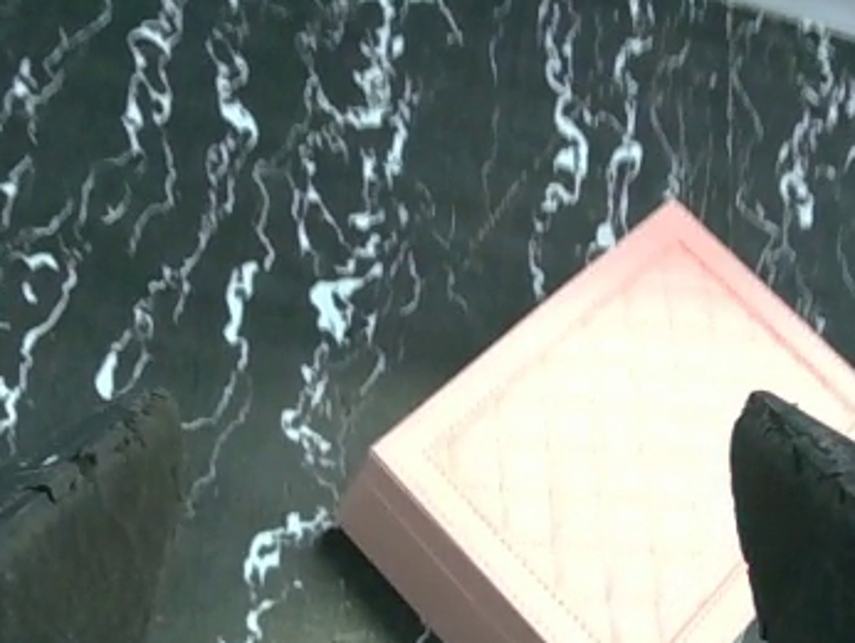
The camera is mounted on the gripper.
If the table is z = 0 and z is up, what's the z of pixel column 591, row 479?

10.5 cm

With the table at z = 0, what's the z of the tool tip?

41.2 cm

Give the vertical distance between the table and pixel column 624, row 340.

10.6 cm

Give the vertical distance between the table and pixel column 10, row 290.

0.0 cm

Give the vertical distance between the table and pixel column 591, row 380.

10.5 cm

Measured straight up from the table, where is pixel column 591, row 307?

10.5 cm

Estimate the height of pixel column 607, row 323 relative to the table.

10.5 cm

